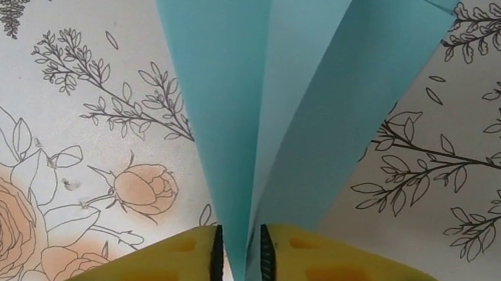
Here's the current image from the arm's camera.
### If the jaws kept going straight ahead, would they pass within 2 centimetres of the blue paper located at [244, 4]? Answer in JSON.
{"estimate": false}

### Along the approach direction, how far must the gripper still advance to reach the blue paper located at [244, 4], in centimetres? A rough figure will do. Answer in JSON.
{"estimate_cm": 3}

